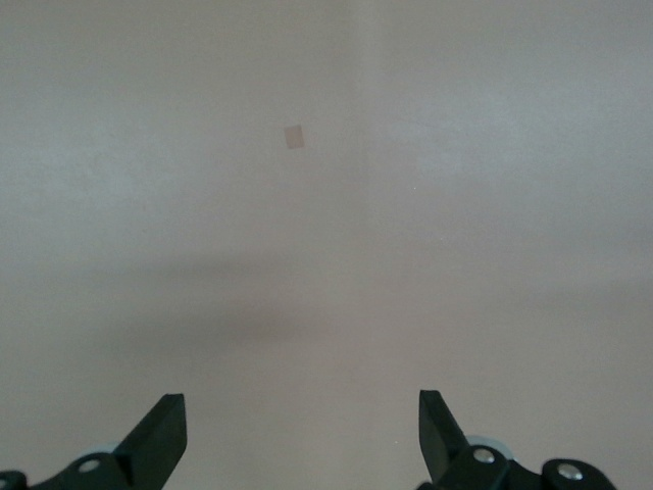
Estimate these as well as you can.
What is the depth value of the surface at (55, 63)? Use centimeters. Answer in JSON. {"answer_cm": 52}
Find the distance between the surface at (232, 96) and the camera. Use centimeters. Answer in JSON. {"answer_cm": 53}
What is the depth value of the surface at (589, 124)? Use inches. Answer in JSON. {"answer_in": 20}
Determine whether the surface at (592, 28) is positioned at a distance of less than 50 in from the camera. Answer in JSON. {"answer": true}
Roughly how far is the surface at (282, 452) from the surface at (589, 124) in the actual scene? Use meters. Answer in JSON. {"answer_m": 0.64}
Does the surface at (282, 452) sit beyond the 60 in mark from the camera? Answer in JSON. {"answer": false}
